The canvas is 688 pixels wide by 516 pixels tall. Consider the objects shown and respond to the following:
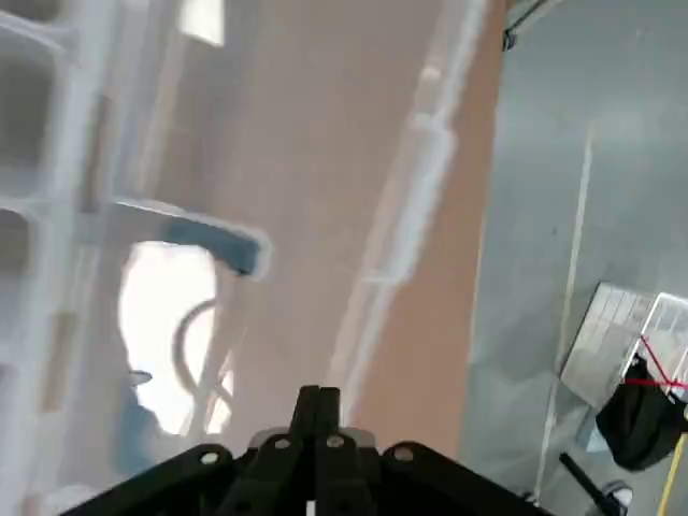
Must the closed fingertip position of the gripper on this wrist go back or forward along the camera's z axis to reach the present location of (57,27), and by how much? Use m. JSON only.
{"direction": "back", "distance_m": 0.020}

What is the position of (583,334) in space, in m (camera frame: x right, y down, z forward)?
(0.812, 0.257, 1.413)

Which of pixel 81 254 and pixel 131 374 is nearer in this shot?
pixel 81 254

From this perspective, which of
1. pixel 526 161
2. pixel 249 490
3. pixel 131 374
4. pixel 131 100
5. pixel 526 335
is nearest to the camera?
pixel 249 490

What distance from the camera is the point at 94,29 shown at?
0.141 metres

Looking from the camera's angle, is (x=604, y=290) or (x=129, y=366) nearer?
(x=129, y=366)

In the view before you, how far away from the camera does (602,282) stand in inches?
57.01

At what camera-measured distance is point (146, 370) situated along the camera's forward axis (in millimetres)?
182

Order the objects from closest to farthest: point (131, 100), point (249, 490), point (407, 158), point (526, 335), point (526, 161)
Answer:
point (249, 490) → point (131, 100) → point (407, 158) → point (526, 161) → point (526, 335)

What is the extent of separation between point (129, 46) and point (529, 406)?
1.624 m

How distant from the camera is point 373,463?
0.105 meters

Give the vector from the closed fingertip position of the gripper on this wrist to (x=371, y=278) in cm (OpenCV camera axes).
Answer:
(2.2, -4.4, 6.5)

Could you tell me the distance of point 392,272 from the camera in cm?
25.0

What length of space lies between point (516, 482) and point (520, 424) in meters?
0.264

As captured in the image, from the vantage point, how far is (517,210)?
1.220 meters

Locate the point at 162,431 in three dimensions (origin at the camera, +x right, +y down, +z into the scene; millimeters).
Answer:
(-85, 80, 192)

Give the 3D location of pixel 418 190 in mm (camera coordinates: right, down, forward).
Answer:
(39, -37, 224)

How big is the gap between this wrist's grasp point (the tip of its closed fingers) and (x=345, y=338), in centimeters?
6.8

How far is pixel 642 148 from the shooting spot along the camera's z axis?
4.464 ft

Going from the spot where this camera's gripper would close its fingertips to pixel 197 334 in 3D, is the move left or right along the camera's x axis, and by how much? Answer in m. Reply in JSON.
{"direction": "left", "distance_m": 0.058}

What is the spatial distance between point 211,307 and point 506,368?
1367 mm

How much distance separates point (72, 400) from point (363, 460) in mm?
137

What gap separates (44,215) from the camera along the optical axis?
148 mm

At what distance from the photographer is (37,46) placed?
5.31 inches

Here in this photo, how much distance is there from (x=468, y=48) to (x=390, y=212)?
0.104 meters

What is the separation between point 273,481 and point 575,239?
4.833ft

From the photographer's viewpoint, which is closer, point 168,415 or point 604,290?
point 168,415
